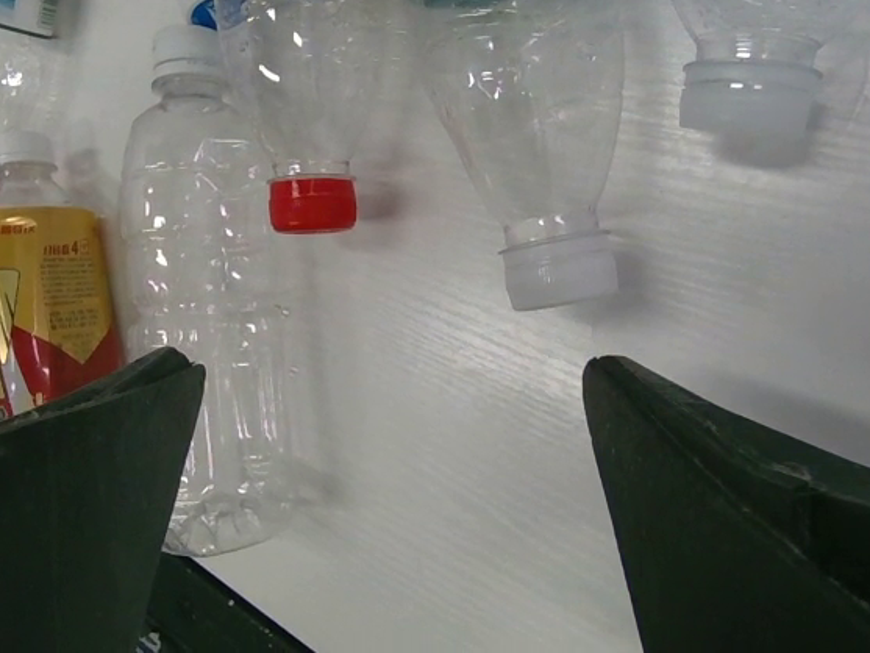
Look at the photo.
Spin the picture half a turn in its own plane. Which side of the white cap at (556, 271) is the red cap at (311, 202) on then, right or left?
[A] right
[B] left
[A]
If you extend the line from the red cap at (311, 202) through the white cap at (556, 271) beyond the white cap at (556, 271), does it keep heading left or right horizontally?
[A] left
[B] right
[B]
